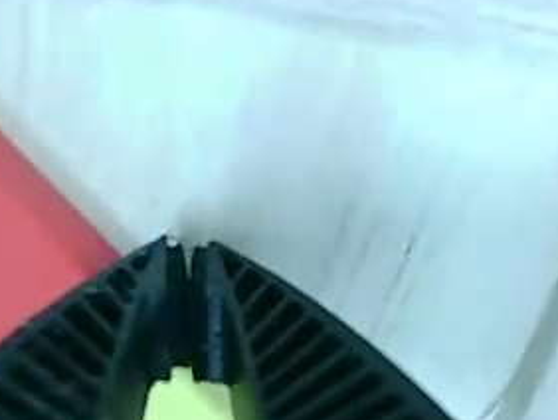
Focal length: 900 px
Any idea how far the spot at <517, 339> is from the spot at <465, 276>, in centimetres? 1.5 centimetres
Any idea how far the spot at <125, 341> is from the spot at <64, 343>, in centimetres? 0.7 centimetres
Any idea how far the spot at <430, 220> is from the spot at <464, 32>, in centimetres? 2.8 centimetres
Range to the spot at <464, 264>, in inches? 5.0 inches
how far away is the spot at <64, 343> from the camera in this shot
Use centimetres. 10.5 centimetres
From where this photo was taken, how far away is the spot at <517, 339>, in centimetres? 13.6 centimetres
